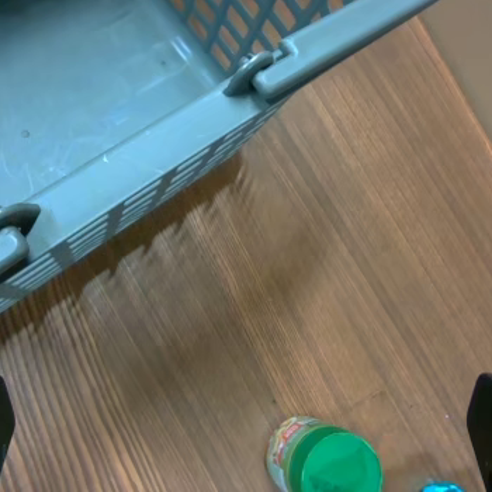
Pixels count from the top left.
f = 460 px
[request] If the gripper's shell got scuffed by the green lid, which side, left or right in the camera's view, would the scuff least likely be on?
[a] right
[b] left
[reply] [b]
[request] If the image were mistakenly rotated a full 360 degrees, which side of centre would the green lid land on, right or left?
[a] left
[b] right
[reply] [b]
